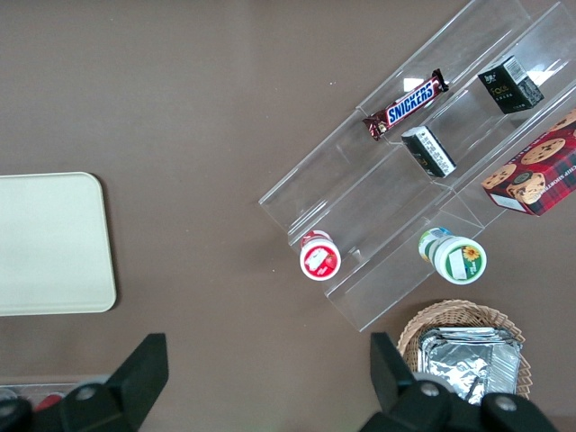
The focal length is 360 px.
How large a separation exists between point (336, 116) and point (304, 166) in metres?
0.098

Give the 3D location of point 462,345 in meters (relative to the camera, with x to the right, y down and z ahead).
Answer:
(0.282, 0.221, 0.601)

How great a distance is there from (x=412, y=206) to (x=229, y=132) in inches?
13.45

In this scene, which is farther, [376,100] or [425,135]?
[376,100]

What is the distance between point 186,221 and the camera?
635mm

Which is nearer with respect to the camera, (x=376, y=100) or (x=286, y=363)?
(x=376, y=100)

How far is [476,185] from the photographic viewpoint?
0.505 m

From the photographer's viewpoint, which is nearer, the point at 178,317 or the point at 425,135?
the point at 425,135

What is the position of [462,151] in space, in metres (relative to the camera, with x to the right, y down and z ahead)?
(0.280, -0.103, 0.596)

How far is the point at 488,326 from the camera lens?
619 millimetres

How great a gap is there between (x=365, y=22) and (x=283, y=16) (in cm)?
13.2

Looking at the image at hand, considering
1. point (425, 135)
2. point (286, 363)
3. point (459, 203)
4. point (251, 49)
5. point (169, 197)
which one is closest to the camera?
point (425, 135)

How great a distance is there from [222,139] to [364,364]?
0.488m

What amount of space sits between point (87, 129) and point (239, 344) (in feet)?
1.530

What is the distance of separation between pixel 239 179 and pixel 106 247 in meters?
0.270

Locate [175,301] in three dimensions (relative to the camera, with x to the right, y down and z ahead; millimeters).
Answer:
(-217, 162, 660)

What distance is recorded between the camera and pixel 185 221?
63.5 centimetres

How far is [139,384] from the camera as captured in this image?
0.385 ft

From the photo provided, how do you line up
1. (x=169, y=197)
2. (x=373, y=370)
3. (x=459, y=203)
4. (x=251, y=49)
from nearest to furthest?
1. (x=373, y=370)
2. (x=459, y=203)
3. (x=251, y=49)
4. (x=169, y=197)

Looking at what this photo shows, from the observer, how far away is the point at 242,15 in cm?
57.7

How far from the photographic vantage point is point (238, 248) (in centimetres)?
64.0

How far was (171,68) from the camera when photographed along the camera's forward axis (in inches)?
23.25

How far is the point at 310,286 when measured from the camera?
65.1 centimetres
